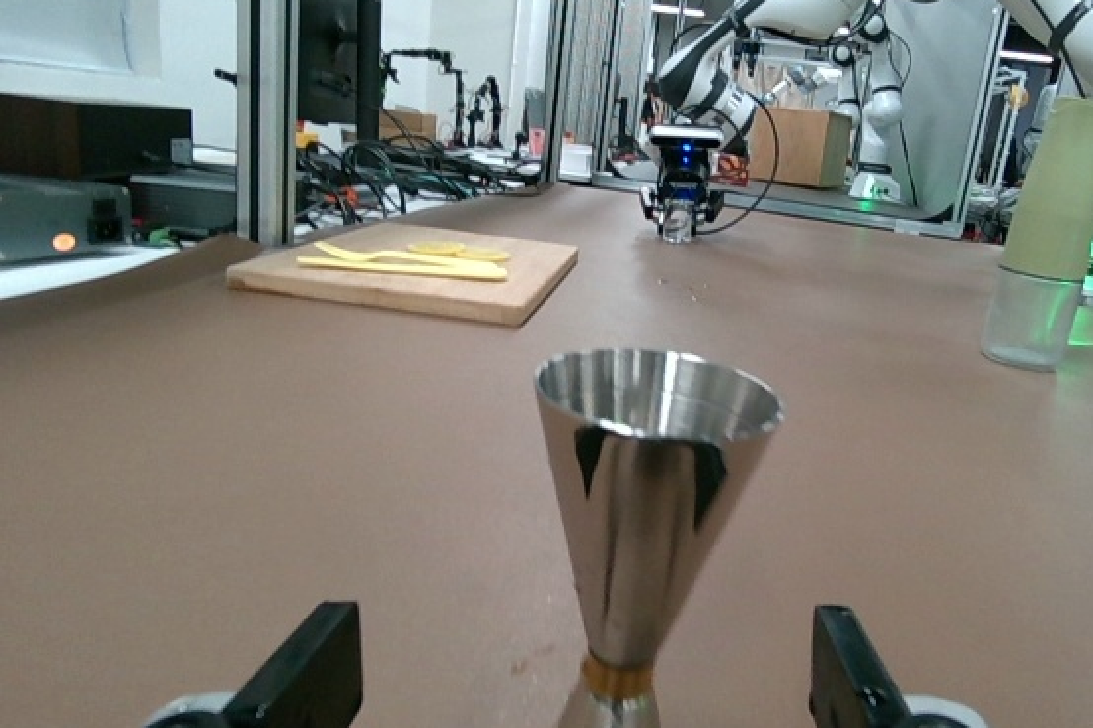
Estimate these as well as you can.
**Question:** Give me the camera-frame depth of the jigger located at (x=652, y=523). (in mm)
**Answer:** The jigger located at (x=652, y=523) sits about 130 mm away.

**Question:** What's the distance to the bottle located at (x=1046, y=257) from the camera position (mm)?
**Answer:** Estimated at 659 mm.

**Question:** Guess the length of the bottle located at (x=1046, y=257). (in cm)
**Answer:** Roughly 23.2 cm.

